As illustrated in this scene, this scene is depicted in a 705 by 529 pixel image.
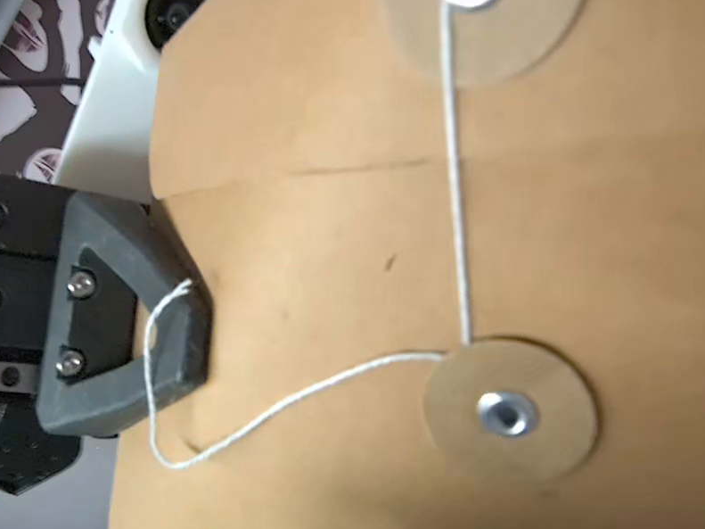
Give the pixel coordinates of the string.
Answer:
(456, 162)

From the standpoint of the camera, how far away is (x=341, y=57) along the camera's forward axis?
0.09 meters

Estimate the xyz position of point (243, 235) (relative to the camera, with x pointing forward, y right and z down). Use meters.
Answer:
(0.114, -0.022, -0.005)

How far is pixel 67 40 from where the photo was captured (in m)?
0.60

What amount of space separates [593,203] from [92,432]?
0.14 meters

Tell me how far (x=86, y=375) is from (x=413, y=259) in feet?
0.36

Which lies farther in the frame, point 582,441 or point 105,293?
point 105,293

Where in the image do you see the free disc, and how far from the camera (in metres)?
(511, 412), 0.081 metres

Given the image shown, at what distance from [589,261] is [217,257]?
0.238 feet

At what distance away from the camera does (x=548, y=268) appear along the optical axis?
0.08m

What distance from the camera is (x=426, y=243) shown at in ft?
0.28

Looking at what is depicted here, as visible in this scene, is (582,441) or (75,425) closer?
(582,441)

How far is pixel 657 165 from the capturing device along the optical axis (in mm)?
69

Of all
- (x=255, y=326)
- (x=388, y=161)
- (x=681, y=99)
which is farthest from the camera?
(x=255, y=326)

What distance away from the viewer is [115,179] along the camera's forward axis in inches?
7.51

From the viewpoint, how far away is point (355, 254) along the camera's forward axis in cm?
9.4

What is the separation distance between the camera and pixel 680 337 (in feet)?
0.23

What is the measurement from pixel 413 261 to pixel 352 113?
0.02 meters

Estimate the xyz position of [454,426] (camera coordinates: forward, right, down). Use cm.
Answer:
(8.6, 1.4, 2.1)
